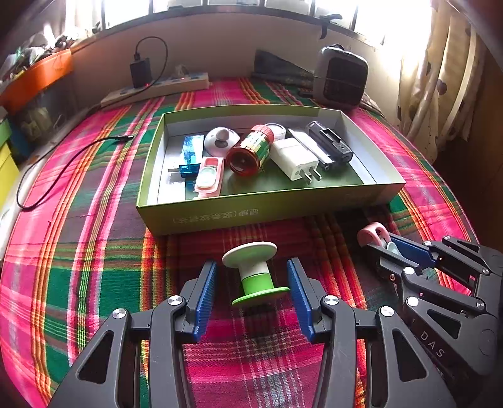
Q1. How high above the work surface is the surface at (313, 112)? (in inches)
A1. 1.2 inches

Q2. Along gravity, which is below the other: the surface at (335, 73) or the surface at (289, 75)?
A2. The surface at (289, 75)

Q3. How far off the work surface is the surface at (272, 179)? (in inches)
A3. 0.0 inches

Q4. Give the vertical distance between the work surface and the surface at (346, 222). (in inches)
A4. 0.0 inches

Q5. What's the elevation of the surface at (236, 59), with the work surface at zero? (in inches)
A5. 2.0 inches

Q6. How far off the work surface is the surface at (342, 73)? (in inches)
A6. 3.3 inches

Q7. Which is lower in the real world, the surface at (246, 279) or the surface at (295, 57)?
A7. The surface at (246, 279)

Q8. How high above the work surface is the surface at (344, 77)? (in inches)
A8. 3.0 inches

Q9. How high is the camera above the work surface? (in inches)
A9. 5.0 inches

